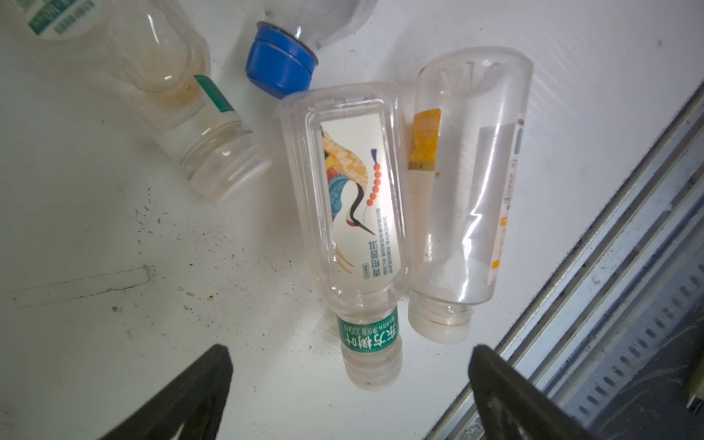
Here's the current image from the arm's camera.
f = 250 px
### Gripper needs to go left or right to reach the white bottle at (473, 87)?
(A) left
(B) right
(B) right

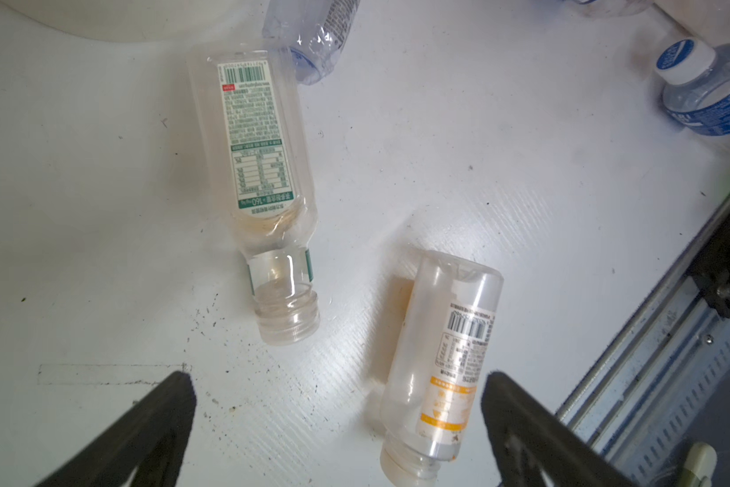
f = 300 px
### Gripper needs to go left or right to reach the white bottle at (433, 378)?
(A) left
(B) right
(B) right

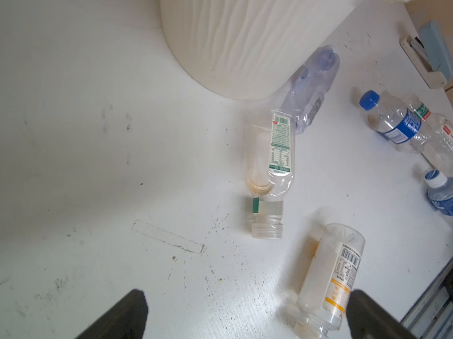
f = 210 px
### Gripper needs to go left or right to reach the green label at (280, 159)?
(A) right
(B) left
(A) right

